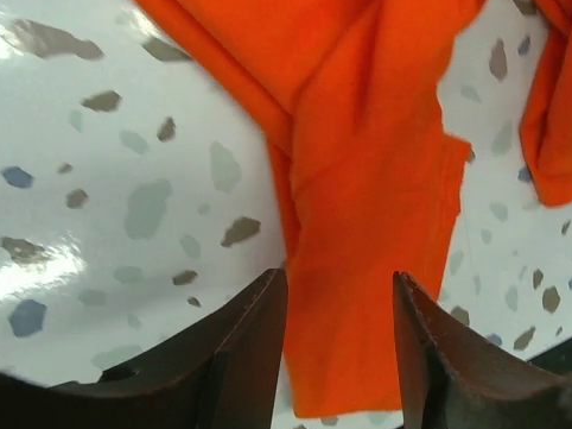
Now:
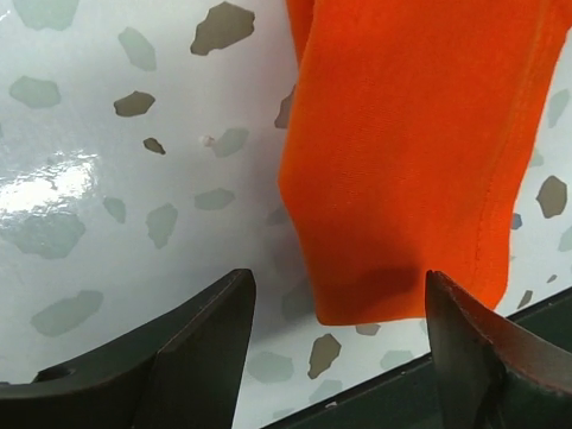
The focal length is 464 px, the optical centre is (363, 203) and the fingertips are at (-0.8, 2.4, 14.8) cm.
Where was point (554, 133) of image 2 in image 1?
[455, 279]
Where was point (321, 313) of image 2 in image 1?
[297, 409]
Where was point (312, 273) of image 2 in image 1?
[292, 380]
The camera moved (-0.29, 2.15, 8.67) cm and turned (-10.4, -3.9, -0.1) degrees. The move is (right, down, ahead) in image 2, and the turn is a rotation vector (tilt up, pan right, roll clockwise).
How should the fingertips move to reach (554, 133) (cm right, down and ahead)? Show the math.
Same point in image 1: (455, 279)
Lens distortion: small
Without the rotation = (455, 279) rotated by (10.4, 3.9, 0.1) degrees = (487, 195)
Disparity in x = 487 - 554 = -67 px
Pixels from centre = 487 - 363 = 124 px
Depth = (focal length * move right - pixels from centre * move ahead) / disparity = (464 * (-0.29) - 124 * 8.67) / (-67) = (-134.56 - 1075.08) / (-67) = -1209.64 / (-67) = 18.1 cm
Right of the camera = (x - centre x) * depth / focal length = (554 - 363) * 18.1 / 464 = 7.5 cm
Down from the camera = (y - centre y) * depth / focal length = (133 - 203) * 18.1 / 464 = -2.7 cm
Offset = (right, down, depth) - fingertips = (7.5, -2.7, 18.1) - (-0.8, 2.4, 14.8) = (8.3, -5.1, 3.3) cm
Between the fingers? no
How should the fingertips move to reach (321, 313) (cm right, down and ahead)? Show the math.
Same point in image 1: (297, 409)
Lens distortion: small, but there's too little parallax to triangulate reliably
Depth by eye ≈ 15.6 cm
Right of the camera = (x - centre x) * depth / focal length = (321 - 363) * 15.6 / 464 = -1.4 cm
Down from the camera = (y - centre y) * depth / focal length = (313 - 203) * 15.6 / 464 = 3.7 cm
Offset = (right, down, depth) - fingertips = (-1.4, 3.7, 15.6) - (-0.8, 2.4, 14.8) = (-0.6, 1.3, 0.8) cm
Between the fingers? maybe
